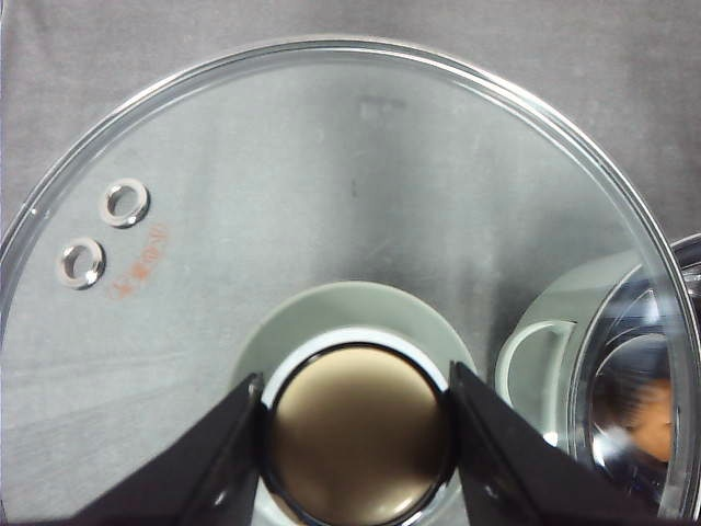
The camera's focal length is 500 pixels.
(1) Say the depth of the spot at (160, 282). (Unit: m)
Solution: 0.419 metres
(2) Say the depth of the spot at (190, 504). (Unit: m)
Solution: 0.077 metres
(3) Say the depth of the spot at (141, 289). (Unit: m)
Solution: 0.417 metres
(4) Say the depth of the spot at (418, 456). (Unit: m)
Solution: 0.107 metres
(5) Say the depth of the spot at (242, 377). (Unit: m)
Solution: 0.130 metres
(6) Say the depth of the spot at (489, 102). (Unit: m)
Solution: 0.179 metres
